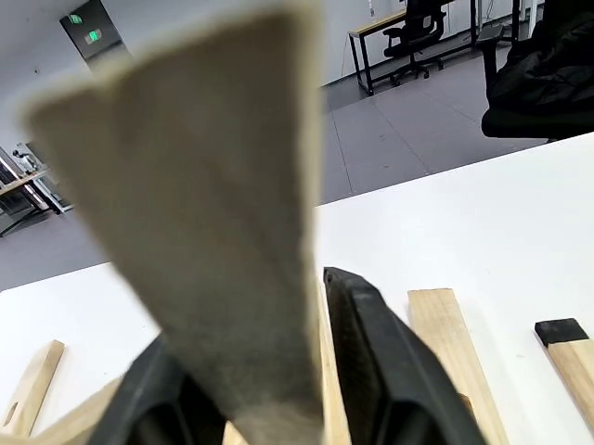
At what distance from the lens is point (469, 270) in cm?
25.5

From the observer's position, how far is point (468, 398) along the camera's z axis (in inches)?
6.80

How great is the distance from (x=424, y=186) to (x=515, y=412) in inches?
10.64

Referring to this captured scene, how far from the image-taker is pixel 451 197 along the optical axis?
336 millimetres

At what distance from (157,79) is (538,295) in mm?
279

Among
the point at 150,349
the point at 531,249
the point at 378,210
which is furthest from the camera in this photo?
the point at 378,210

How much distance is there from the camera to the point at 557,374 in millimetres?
174

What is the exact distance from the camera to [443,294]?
9.23 inches

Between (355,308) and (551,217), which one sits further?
(551,217)

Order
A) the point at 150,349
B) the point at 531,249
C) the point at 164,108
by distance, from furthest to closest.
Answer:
the point at 531,249
the point at 150,349
the point at 164,108

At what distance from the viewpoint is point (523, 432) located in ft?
0.518

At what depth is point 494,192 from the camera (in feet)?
1.043

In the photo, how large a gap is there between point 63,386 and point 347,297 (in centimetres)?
43.5

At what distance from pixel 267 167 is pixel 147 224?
2.1cm

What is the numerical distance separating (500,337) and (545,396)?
1.67 inches

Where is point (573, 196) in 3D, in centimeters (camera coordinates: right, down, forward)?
(27.4, -4.7, 27.4)

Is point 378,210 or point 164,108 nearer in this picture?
point 164,108

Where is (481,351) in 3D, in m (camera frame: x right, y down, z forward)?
(0.131, 0.076, 0.199)

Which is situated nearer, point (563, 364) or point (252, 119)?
point (252, 119)

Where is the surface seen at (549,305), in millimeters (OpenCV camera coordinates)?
(189, 46, 207)

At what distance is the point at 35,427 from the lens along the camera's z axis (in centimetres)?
30.9

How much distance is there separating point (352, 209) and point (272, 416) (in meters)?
0.345

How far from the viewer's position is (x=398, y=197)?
37.2 centimetres
